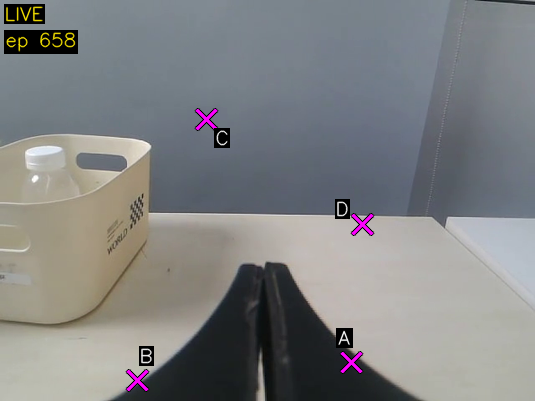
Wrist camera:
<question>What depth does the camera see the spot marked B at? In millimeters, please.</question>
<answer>370 mm</answer>
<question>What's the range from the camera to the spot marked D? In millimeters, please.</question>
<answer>683 mm</answer>
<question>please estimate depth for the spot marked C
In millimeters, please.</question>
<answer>926 mm</answer>
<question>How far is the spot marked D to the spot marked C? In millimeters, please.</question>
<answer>437 mm</answer>
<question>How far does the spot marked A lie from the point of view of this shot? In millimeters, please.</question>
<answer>71 mm</answer>
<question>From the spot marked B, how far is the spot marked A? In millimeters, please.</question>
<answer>357 mm</answer>
